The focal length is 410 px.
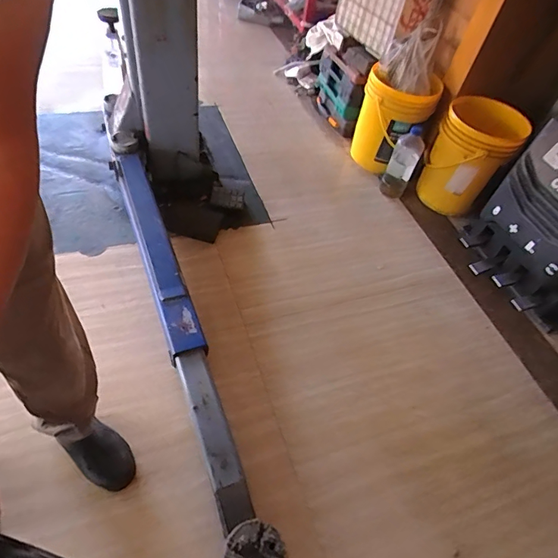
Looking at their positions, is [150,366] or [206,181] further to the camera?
[206,181]

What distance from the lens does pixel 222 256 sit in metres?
1.348

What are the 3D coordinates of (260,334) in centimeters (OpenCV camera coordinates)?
(-5.6, 16.4, 121.9)

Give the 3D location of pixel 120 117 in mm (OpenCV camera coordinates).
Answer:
(-519, -529, 1337)

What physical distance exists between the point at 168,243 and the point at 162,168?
43.2 cm

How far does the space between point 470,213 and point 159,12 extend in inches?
46.74

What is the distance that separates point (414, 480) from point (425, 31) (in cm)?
140.5

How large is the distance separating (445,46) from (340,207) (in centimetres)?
63.5

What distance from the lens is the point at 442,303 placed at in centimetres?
129.6

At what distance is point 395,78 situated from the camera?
57.78 inches

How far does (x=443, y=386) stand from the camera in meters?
1.122

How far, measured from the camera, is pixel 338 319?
1271 millimetres

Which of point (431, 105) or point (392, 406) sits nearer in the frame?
point (392, 406)

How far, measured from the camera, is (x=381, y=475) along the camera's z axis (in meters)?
0.982

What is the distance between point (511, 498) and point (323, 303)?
691 millimetres

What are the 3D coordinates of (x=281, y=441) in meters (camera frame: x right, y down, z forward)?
(0.005, 0.405, 1.017)

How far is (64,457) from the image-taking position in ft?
2.940

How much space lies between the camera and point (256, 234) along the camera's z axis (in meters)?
1.446

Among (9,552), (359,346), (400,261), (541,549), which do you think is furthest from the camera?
(400,261)

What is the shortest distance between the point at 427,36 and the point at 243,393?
1327 mm

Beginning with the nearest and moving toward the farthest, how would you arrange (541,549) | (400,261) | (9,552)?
(9,552), (541,549), (400,261)

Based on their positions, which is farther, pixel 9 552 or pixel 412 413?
pixel 412 413

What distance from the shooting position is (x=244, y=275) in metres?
1.341
